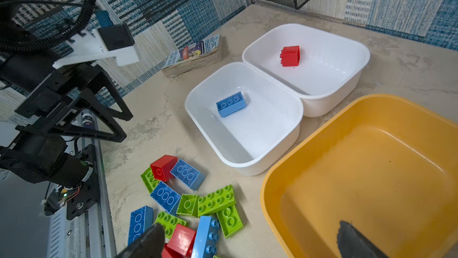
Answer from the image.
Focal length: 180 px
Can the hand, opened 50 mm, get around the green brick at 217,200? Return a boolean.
True
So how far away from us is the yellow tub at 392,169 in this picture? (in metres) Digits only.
0.261
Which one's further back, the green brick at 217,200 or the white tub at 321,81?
white tub
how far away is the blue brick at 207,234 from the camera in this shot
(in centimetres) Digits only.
25.9
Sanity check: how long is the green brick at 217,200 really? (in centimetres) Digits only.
6.5
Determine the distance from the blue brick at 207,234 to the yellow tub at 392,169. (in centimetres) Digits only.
28.4
